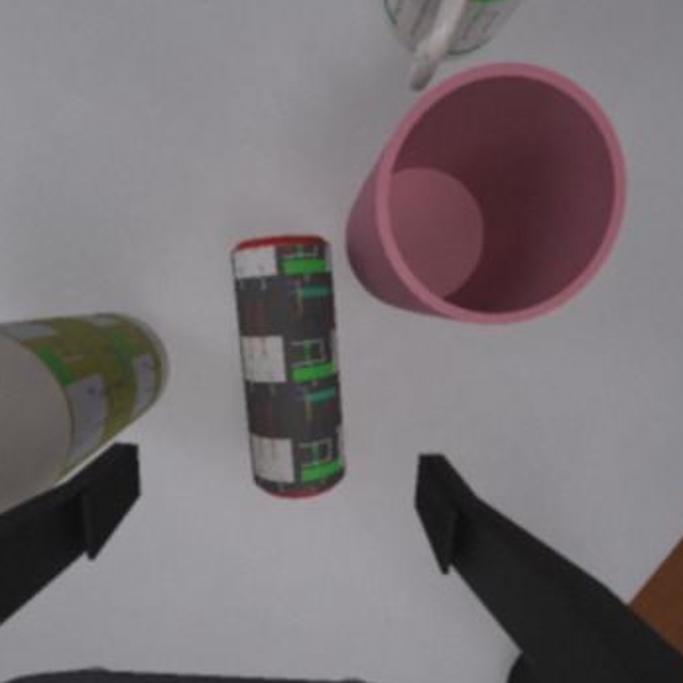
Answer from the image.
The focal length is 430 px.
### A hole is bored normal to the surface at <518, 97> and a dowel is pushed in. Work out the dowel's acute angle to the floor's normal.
Approximately 90 deg

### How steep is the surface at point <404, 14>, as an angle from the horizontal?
Approximately 89 deg

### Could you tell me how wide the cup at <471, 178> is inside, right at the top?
Approximately 8.1 centimeters

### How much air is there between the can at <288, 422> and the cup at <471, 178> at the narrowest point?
Approximately 1.0 centimeters

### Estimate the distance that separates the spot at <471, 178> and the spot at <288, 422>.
Approximately 16.6 centimeters

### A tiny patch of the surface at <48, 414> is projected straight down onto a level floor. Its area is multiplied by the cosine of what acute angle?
Approximately 90 deg

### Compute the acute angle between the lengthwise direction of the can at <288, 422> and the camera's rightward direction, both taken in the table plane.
Approximately 86 deg

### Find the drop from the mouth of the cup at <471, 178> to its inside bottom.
Approximately 10.2 centimeters

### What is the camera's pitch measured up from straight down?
Approximately 9 deg

